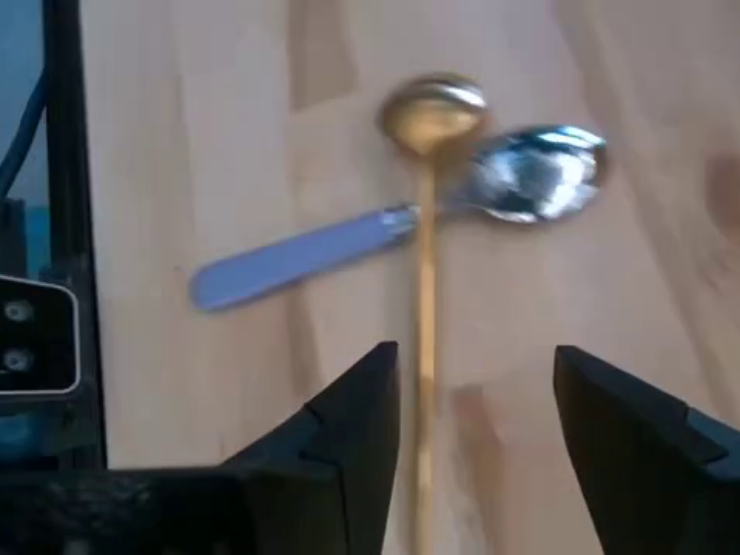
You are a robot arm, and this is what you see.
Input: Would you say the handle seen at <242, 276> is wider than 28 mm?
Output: No
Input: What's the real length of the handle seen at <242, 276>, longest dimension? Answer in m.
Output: 0.10 m
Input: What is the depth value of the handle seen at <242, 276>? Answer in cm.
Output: 19 cm
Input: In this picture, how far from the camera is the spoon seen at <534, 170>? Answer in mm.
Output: 177 mm
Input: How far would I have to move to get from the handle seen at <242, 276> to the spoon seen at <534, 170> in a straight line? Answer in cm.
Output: 12 cm
